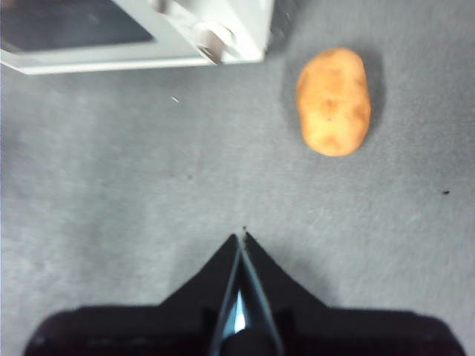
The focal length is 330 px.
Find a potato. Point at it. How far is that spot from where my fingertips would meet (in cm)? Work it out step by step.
Where the fingertips would meet: pixel (243, 241), depth ≈ 13.4 cm
Potato: pixel (334, 105), depth ≈ 27.5 cm
Ahead = object depth - fingertip depth = 27.5 - 13.4 = 14.1 cm
Right of the fingertips ≈ 7.5 cm
Down from the fingertips ≈ -8.4 cm
Straight-line distance = √(ahead² + right² + down²) = √(14.1² + 7.5² + (-8.4)²) = 18.0 cm
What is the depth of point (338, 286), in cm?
30.1
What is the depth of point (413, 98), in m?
0.305
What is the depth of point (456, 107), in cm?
29.0
